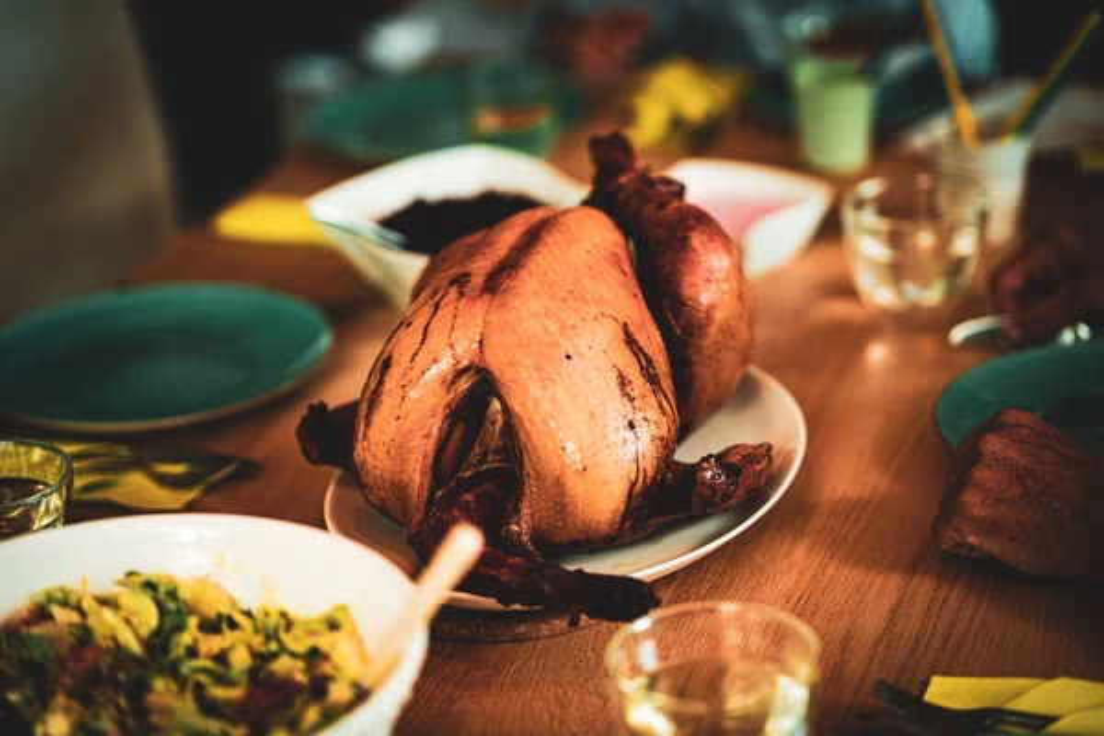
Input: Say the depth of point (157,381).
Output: 142.7 centimeters.
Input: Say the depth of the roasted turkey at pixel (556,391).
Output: 106.7 centimeters.
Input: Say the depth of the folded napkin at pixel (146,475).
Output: 127.3 centimeters.
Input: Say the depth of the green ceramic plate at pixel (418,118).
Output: 200.6 centimeters.
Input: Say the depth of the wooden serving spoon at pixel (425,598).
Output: 93.5 centimeters.
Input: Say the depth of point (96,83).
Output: 257.5 centimeters.
